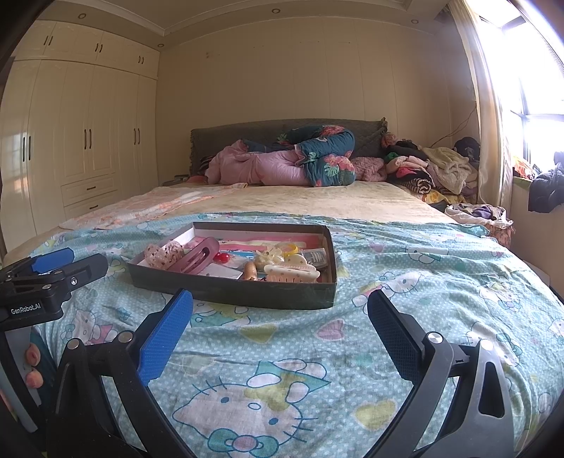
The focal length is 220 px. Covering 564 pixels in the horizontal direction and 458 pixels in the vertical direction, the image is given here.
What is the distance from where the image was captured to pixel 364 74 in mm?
1829

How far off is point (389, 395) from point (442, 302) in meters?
0.154

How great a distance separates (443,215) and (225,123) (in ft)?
7.956

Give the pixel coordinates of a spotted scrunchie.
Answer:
[164,252]

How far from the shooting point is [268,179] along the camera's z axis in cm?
137.2

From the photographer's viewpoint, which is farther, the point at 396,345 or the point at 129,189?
the point at 129,189

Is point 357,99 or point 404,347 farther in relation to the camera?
point 357,99

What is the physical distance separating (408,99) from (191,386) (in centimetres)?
279.9

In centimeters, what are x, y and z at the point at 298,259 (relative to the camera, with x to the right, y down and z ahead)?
(2.5, 3.8, 29.7)

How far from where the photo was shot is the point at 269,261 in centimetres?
32.0

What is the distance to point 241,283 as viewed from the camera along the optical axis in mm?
239

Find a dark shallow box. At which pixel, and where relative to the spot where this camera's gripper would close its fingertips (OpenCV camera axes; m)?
(247, 292), offset (-0.039, 0.035, 0.113)

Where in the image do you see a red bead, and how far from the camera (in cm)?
(222, 258), 33.7 cm

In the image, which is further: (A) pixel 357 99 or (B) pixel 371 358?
(A) pixel 357 99

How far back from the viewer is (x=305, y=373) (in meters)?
0.160

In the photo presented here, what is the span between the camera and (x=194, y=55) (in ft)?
6.707

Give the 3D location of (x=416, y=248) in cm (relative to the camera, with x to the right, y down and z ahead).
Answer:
(26.1, 3.3, 35.3)

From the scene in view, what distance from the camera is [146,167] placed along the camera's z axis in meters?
2.447

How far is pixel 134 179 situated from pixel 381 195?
274.1 centimetres

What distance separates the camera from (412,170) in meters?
1.417
